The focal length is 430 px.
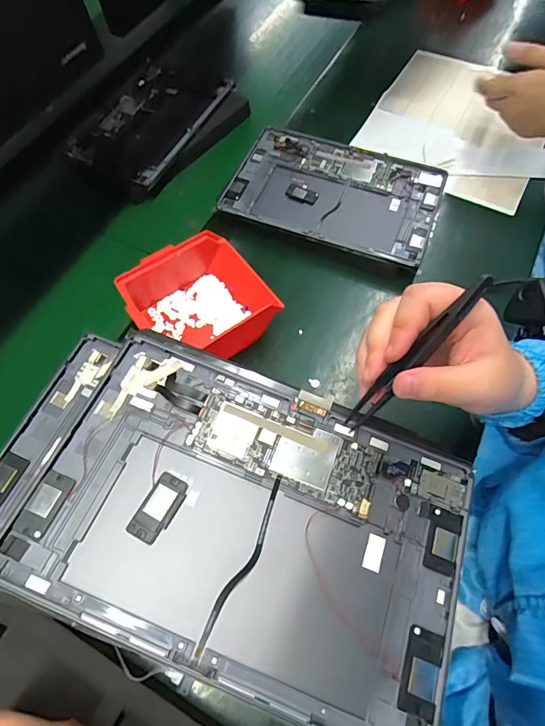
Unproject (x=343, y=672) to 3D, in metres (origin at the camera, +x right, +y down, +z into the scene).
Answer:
(0.039, 0.168, 0.233)

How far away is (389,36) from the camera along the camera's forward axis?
67.7 cm

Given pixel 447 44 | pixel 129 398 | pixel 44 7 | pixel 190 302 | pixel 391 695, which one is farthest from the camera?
pixel 447 44

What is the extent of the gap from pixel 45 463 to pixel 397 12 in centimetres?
74.7

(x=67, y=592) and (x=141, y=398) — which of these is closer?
(x=67, y=592)

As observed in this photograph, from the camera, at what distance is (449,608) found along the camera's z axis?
0.251 metres

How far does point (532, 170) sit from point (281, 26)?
0.498 m

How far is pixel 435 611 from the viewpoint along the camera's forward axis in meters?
0.250

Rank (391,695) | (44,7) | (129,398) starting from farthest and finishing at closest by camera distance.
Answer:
1. (44,7)
2. (129,398)
3. (391,695)

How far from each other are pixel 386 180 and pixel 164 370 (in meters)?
0.402

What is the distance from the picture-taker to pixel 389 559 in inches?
10.35

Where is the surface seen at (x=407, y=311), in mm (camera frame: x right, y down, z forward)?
(75, -29, 239)

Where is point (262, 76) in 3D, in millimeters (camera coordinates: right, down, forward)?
(-18, -508, 761)

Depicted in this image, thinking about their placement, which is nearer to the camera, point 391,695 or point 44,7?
point 391,695

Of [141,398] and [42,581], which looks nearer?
[42,581]

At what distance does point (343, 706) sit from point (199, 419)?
17.8cm

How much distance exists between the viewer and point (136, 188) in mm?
564

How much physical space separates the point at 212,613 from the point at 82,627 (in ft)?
0.222

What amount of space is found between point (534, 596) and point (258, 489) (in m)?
0.172

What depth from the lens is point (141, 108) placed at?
2.079 ft

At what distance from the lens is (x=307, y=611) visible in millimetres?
247

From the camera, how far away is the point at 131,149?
1.985ft

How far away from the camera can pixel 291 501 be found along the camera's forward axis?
0.273 meters
